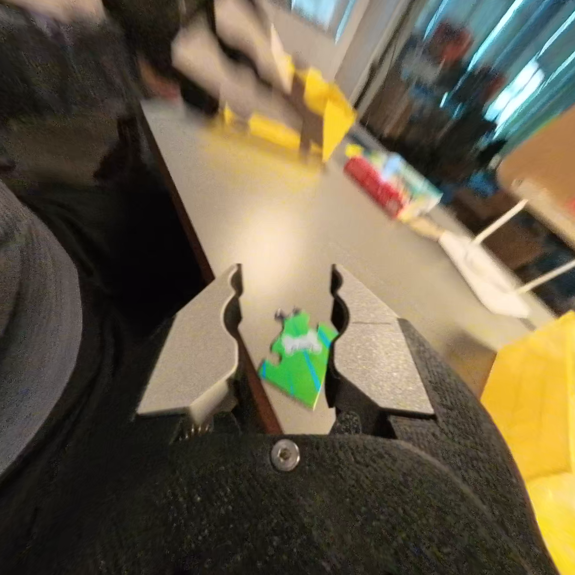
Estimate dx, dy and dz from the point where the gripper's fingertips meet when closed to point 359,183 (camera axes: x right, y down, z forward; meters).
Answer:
(0.171, -0.234, 0.420)

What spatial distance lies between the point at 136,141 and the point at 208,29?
2.377 feet

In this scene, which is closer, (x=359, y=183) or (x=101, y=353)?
(x=101, y=353)

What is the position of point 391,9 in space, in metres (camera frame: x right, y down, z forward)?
(1.095, -2.921, 2.532)

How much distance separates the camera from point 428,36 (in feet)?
9.975

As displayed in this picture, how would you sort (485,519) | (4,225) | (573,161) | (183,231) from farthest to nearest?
(573,161) > (183,231) > (4,225) > (485,519)

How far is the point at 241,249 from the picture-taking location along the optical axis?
11.58 inches

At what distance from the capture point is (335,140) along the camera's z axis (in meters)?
0.536

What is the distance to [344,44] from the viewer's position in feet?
9.519

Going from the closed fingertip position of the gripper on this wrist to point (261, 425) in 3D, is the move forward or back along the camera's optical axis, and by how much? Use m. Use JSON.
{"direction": "forward", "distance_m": 0.064}

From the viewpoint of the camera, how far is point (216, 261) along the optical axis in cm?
26.7

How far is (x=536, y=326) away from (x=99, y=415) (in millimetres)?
736

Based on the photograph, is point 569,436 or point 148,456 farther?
point 569,436

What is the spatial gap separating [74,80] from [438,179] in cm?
446.4

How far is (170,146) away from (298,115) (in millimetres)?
264

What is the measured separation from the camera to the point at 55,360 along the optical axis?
0.187 metres

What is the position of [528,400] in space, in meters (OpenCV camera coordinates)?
(0.239, 0.112, 0.239)

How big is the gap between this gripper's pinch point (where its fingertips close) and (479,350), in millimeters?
387

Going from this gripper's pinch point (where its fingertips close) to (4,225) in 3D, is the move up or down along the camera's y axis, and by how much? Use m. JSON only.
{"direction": "up", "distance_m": 0.030}

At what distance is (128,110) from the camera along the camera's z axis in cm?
26.4

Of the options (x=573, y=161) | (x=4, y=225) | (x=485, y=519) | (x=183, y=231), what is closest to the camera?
(x=485, y=519)

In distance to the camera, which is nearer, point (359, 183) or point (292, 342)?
point (292, 342)

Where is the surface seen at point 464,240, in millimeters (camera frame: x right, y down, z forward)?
(469, -126, 641)

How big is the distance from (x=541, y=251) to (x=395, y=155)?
2.366m

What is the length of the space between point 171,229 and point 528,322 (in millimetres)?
714

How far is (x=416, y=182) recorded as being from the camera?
0.625 meters

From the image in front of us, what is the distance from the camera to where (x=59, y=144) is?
3.766ft
